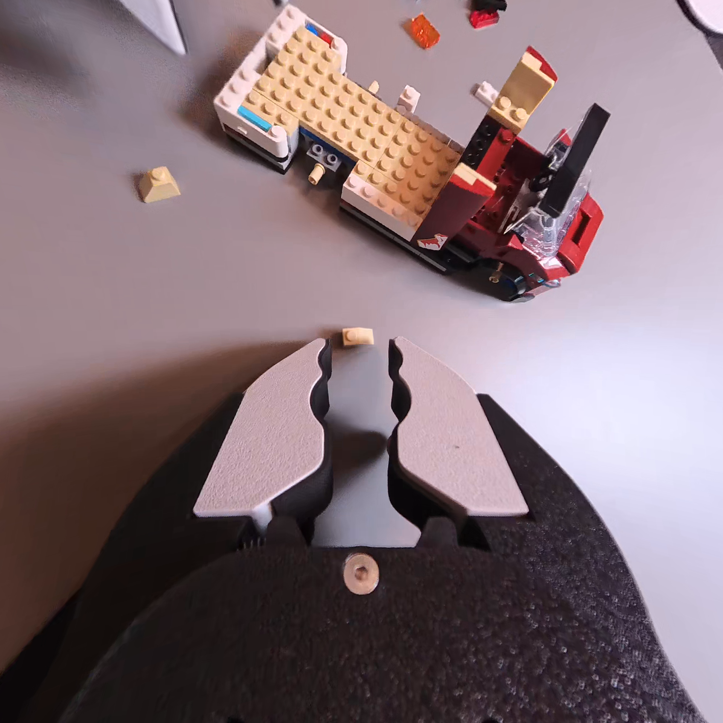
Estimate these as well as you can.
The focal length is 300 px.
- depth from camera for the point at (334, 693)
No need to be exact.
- Roughly 38 mm.
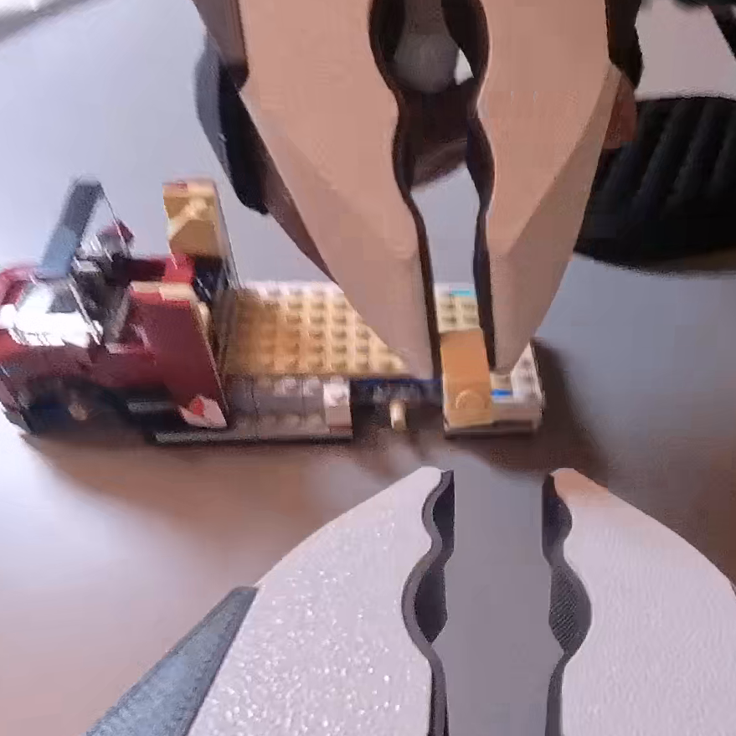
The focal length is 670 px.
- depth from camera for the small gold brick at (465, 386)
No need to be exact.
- Roughly 119 mm.
